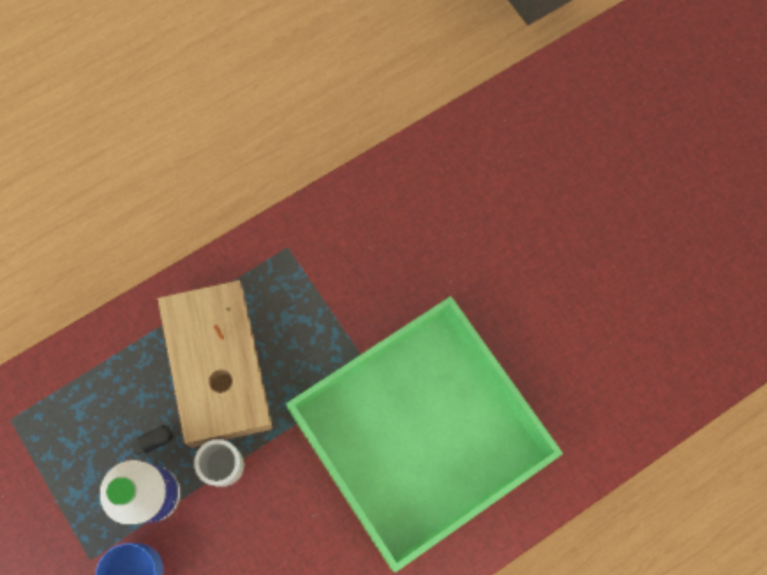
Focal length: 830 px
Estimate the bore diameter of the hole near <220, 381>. 0.030 m
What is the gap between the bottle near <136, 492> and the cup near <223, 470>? 0.034 m
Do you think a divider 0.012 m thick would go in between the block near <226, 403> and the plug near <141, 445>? yep
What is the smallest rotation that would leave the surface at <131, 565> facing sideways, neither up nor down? 90 degrees
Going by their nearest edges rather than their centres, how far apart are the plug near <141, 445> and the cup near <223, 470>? 0.048 m
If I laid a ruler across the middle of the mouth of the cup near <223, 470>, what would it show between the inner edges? 0.044 m
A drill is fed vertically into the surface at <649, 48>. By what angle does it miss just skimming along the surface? 90 degrees
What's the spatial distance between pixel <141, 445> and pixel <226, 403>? 0.129 m
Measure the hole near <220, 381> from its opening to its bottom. 0.039 m
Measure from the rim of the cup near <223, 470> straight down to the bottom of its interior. 0.075 m
